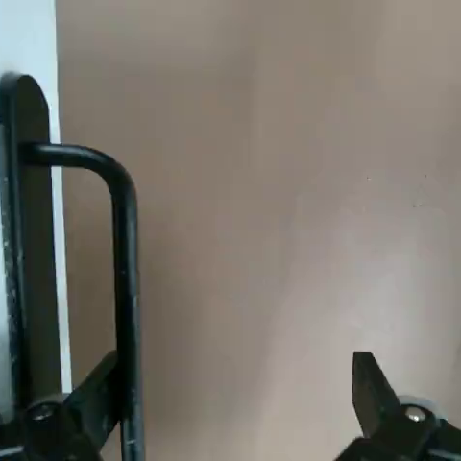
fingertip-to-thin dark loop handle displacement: 6 centimeters left, 8 centimeters up, 3 centimeters back.
